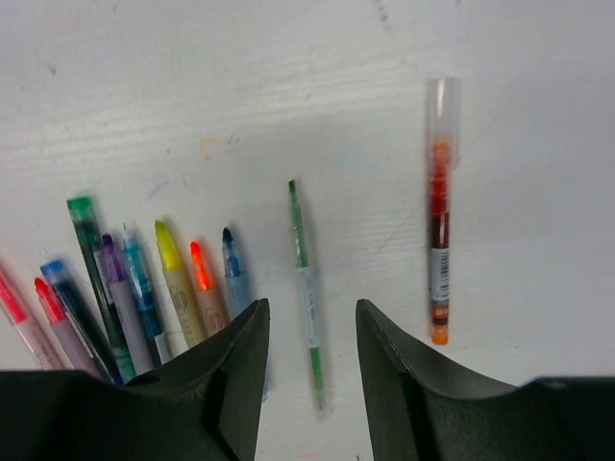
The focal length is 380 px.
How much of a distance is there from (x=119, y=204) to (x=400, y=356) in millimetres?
167

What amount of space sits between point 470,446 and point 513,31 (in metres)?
0.19

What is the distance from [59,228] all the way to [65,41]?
91 mm

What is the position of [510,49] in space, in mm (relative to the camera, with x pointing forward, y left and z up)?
(177, -93, 89)

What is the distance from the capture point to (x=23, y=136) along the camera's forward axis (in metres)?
0.18

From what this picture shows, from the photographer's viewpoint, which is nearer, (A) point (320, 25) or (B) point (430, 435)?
(B) point (430, 435)

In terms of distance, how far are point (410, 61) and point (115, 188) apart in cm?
15.9

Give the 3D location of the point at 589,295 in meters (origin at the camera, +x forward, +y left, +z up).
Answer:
(0.213, -0.156, -0.034)

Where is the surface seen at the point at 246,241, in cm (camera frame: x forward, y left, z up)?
(20.0, 3.6, -0.3)

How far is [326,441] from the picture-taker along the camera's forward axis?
0.24 metres

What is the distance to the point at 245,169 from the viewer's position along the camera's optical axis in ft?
0.62

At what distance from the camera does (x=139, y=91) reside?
18.0cm

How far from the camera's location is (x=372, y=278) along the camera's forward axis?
208 mm

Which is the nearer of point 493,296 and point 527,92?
point 527,92

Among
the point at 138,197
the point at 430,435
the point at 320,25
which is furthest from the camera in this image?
the point at 138,197

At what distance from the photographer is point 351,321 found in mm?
215

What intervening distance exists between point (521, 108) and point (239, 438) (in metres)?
0.19

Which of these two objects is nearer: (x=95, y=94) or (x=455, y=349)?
(x=95, y=94)

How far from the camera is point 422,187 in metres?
0.19

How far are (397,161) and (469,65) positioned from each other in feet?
0.18

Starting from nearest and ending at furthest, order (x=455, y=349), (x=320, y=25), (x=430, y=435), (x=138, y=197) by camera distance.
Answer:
(x=430, y=435), (x=320, y=25), (x=138, y=197), (x=455, y=349)

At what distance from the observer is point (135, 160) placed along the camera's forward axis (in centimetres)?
18.9

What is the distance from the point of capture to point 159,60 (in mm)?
176
